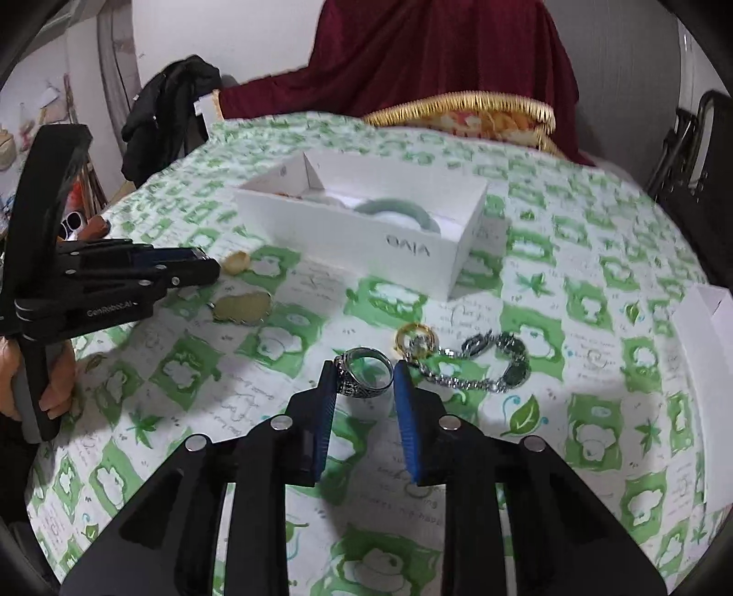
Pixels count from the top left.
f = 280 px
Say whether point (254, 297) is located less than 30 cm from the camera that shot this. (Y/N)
Y
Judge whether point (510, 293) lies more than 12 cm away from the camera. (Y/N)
Y
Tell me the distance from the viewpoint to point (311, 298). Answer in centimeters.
17.5 cm
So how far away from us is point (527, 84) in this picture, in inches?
11.3 in
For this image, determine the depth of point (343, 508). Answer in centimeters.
9.3 cm
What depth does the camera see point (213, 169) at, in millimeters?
374 mm
